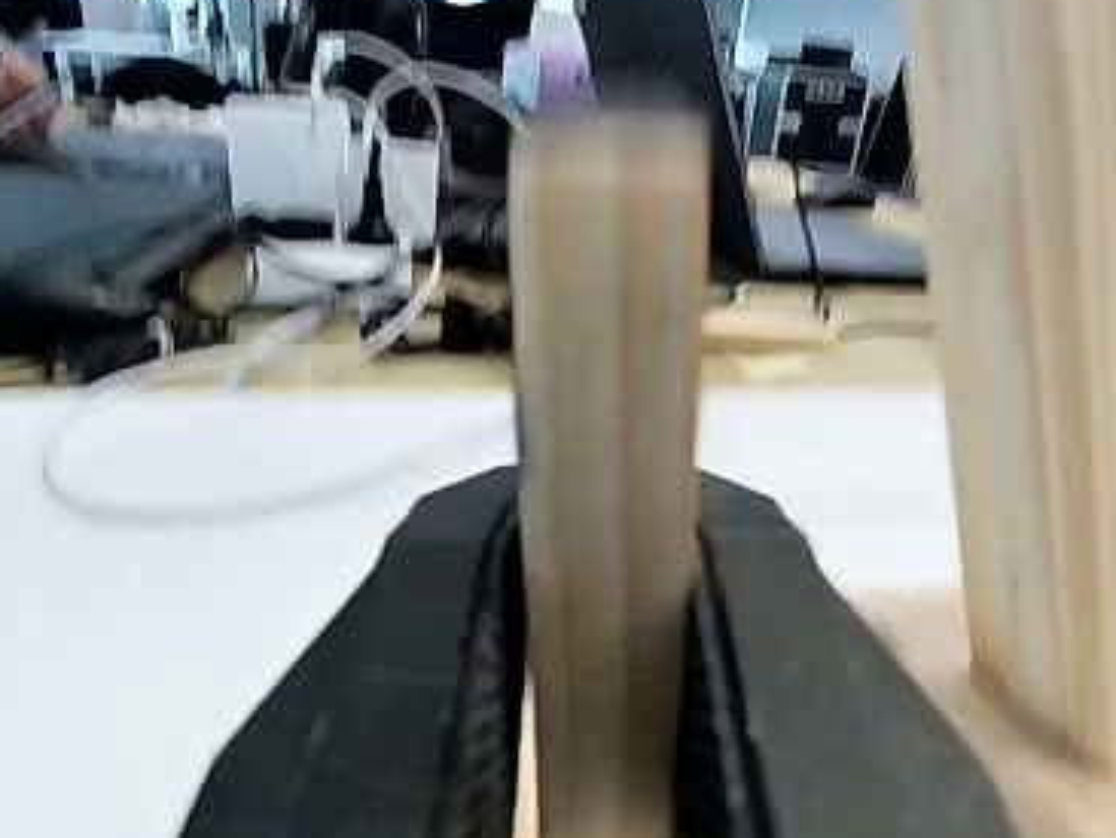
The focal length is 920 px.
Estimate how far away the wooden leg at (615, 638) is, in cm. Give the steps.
Real span ~ 1.2 cm
Opposite edges: (529, 638), (681, 638)
Apparent span = 681 - 529 = 152 px
Depth = focal length * real span / apparent span = 920 * 1.2 / 152 = 7.3 cm
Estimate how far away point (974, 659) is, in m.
0.198
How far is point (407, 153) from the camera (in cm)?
57.5
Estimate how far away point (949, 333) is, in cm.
17.2
